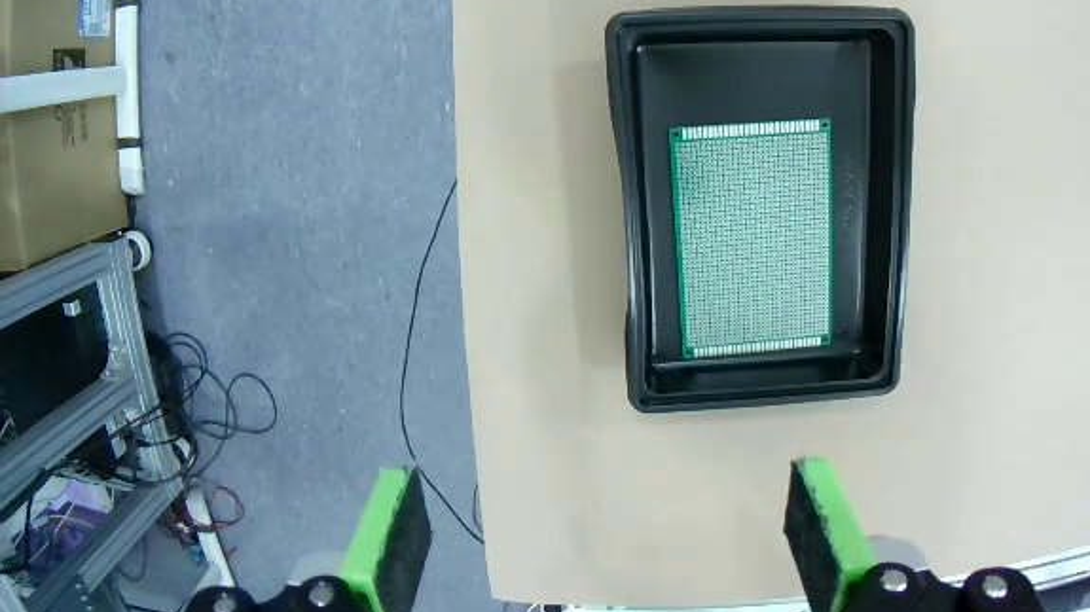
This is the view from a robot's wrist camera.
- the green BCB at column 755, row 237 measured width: 7.8 cm.
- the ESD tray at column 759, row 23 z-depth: 27.6 cm.
